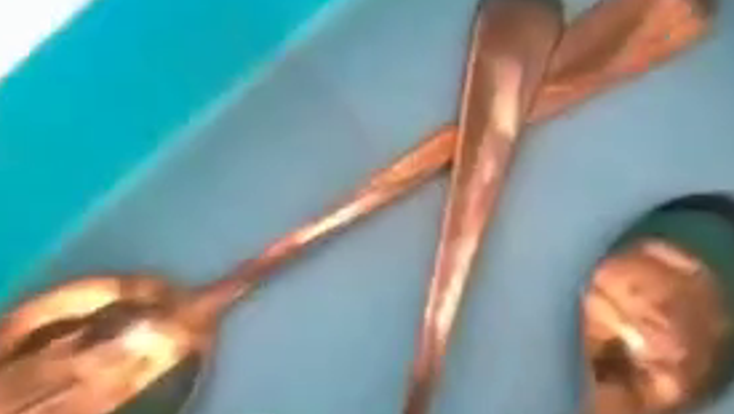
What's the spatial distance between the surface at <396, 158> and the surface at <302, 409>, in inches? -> About 2.5 inches
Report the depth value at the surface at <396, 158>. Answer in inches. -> About 8.3 inches
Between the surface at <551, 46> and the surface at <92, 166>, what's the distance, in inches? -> About 4.3 inches
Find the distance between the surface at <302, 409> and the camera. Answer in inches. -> About 8.0 inches
